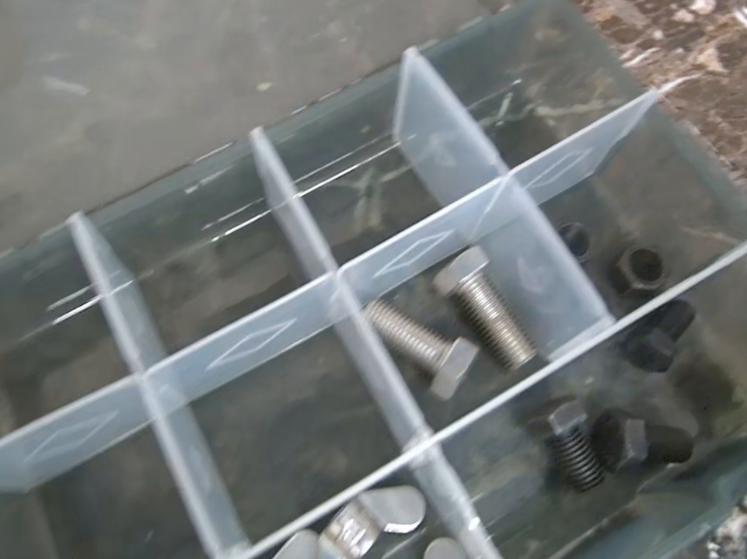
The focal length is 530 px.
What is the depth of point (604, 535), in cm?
20.7
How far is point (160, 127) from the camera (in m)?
0.268
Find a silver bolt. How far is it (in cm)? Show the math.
Position in the image: (462, 281)
Edges: (452, 261), (536, 355)
Size in pixels = √((536 - 452)² + (355 - 261)²) = 126 px
Actual size ≈ 5.1 cm
Depth = focal length × actual size / size in pixels = 530 × 5.1 / 126 = 21.5 cm
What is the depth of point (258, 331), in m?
0.193
